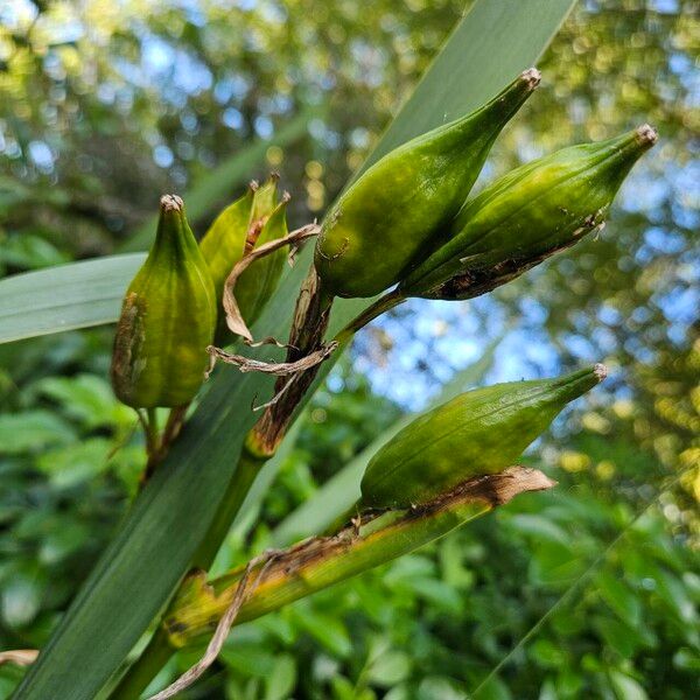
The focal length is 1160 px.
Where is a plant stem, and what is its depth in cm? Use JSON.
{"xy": [370, 315], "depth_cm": 23.8}
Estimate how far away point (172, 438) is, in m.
0.268
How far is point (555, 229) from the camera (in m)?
0.217
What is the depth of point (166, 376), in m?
0.247
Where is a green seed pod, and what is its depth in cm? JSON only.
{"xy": [529, 218], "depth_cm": 21.6}
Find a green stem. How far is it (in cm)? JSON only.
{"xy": [229, 508], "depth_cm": 24.9}
